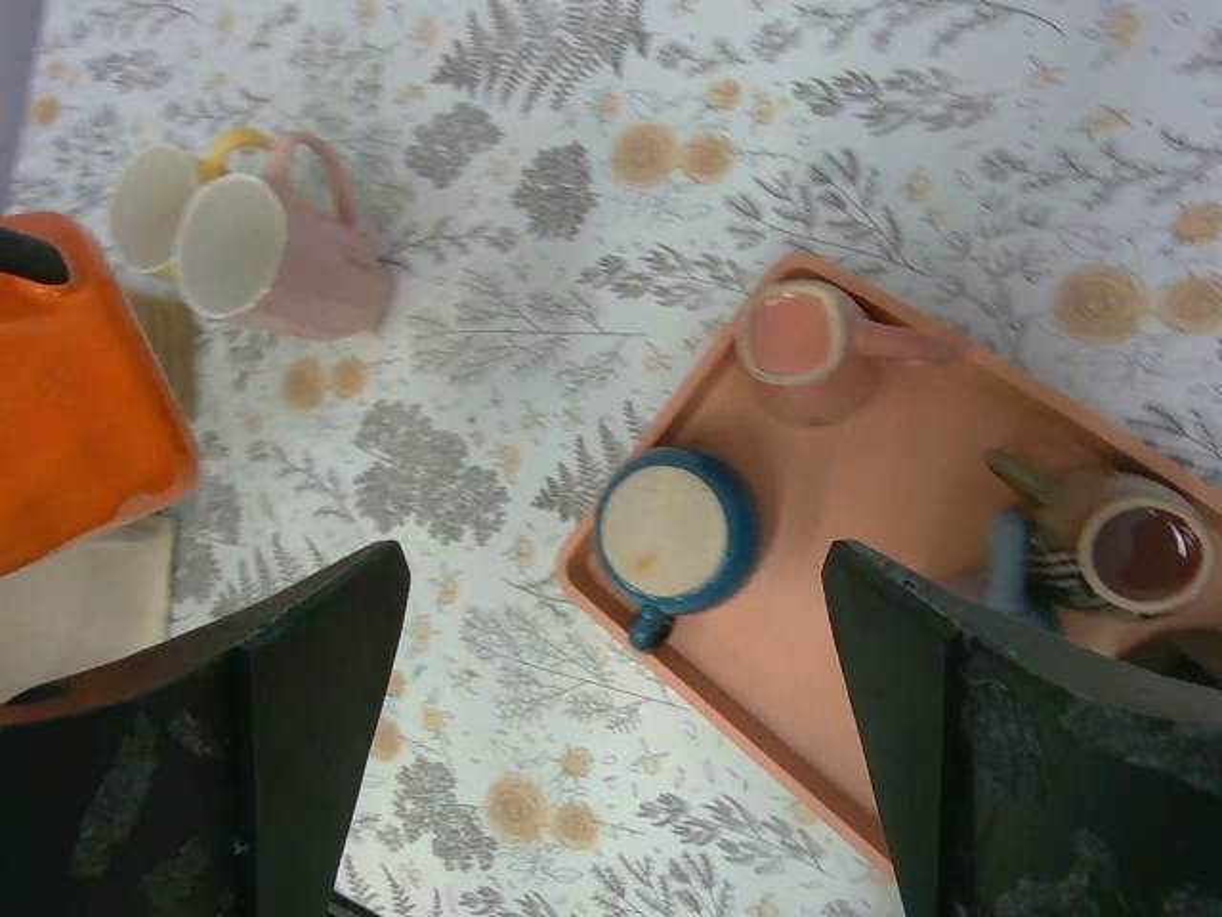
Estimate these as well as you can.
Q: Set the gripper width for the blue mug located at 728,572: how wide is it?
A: About 7.8 centimeters.
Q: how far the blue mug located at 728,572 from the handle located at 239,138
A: About 38.8 centimeters.
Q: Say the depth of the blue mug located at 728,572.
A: About 34.6 centimeters.
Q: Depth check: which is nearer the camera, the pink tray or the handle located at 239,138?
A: The pink tray.
